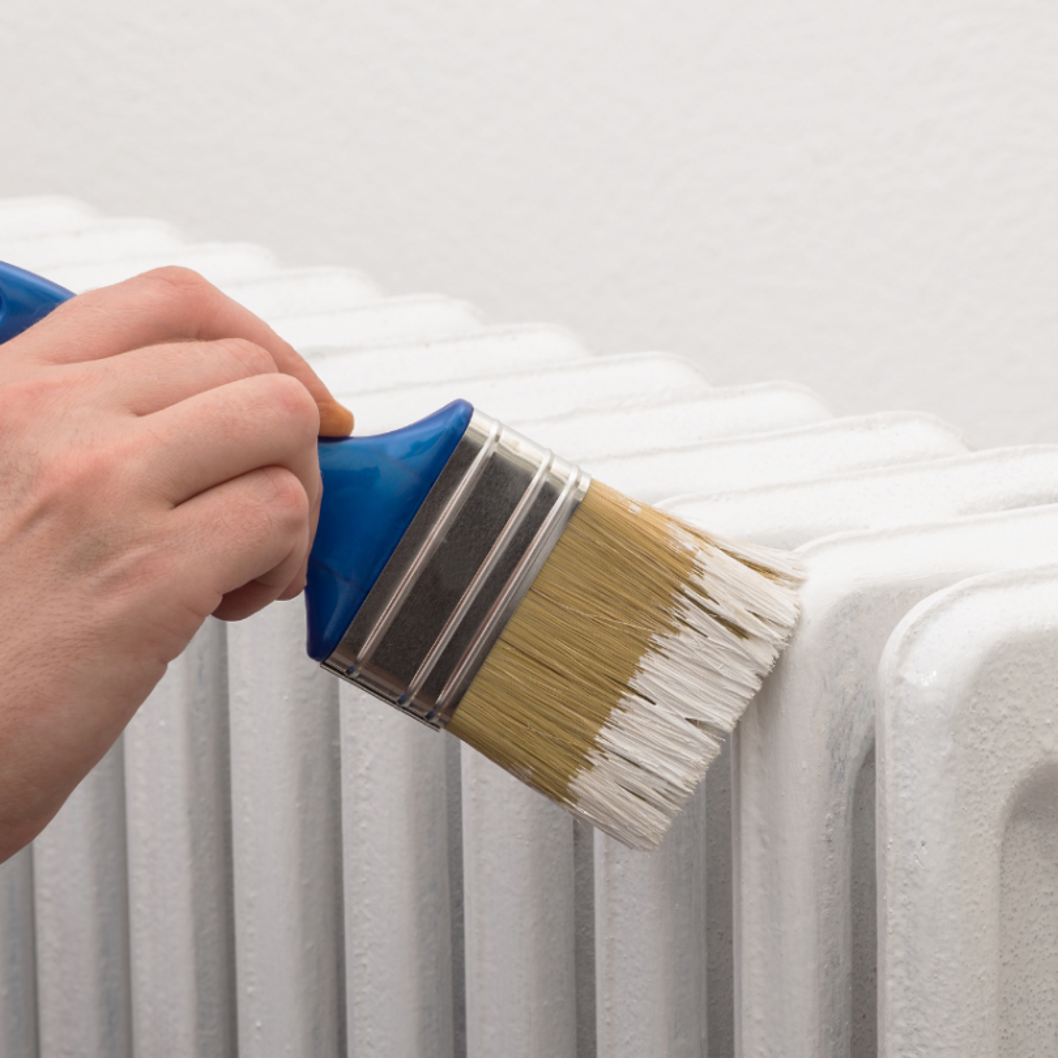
[INFO] distance camera to the brush bristle: 547 mm.
[INFO] camera depth of the metal ferrule: 544 mm.
[INFO] the blue plastic grip at column 345, row 461 depth from viewpoint: 548 mm.
